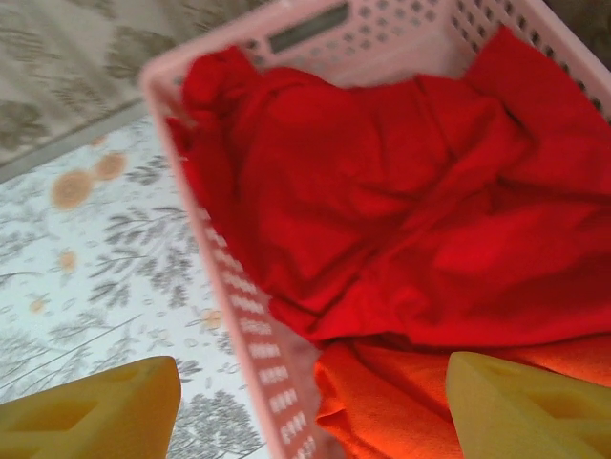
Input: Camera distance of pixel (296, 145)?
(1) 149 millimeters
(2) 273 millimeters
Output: 2
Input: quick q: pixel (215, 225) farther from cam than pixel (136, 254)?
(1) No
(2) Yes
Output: 1
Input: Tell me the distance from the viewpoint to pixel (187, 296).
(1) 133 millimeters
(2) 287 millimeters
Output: 2
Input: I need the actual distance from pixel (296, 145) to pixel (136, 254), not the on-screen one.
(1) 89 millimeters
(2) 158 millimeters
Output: 2
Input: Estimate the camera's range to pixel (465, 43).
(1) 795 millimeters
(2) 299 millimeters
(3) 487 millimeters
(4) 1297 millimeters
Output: 2
